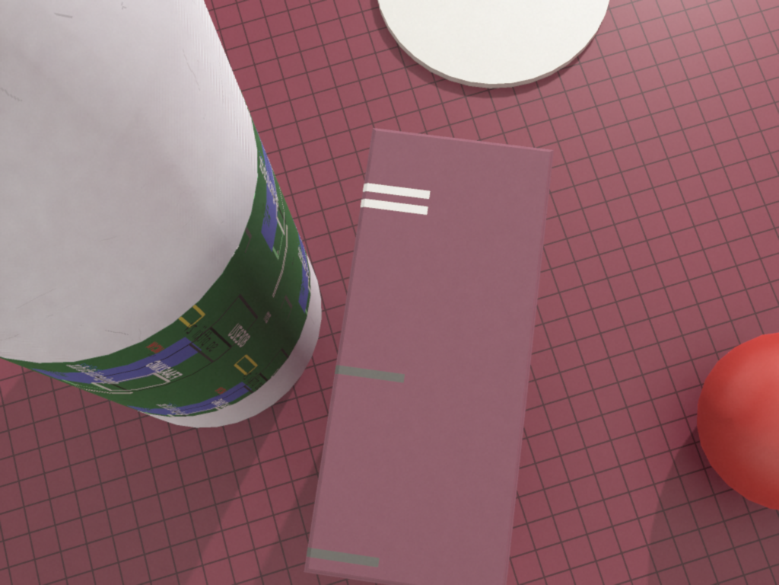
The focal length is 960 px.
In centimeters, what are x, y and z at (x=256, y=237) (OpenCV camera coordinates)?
(-3.1, -1.3, 22.7)

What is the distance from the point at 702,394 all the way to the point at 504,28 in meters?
0.166

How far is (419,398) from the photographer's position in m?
0.182

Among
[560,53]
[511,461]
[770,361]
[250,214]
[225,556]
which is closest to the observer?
[511,461]

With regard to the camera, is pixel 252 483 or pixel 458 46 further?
pixel 458 46

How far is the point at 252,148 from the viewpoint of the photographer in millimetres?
212

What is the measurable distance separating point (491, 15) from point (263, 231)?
200mm

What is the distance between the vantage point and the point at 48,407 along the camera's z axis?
14.28 inches

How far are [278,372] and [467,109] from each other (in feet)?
0.449

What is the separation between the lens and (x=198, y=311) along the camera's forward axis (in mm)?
216

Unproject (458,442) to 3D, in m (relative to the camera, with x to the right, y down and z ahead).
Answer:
(0.013, 0.028, 0.180)

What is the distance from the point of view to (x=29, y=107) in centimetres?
12.6

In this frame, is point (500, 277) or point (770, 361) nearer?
point (500, 277)

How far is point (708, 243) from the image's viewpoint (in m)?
0.371

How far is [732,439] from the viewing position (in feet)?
1.021

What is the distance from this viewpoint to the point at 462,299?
18.6cm

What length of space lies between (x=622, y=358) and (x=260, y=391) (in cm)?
13.7

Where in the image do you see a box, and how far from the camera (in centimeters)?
(433, 364), 18.4 centimeters
